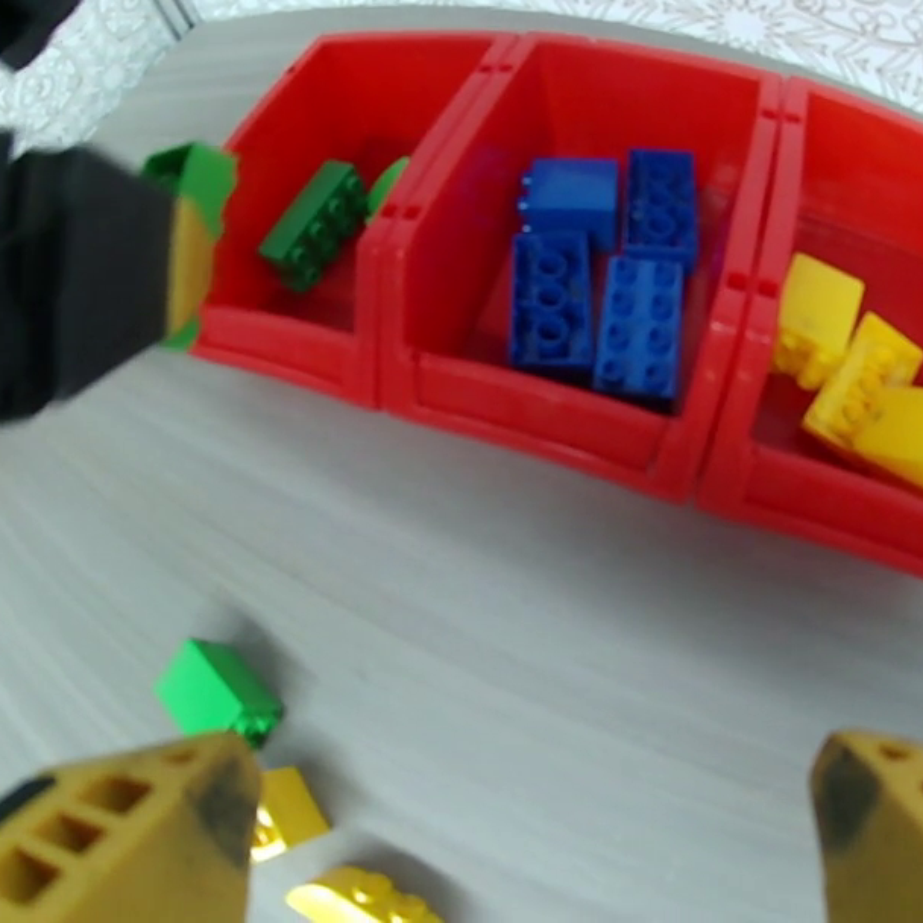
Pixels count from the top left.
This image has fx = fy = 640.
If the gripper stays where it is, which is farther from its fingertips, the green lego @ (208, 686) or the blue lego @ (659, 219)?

the blue lego

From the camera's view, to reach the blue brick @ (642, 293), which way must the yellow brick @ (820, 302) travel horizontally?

left

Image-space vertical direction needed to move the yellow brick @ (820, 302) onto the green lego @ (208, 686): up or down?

down

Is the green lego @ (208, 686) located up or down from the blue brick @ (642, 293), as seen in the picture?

down

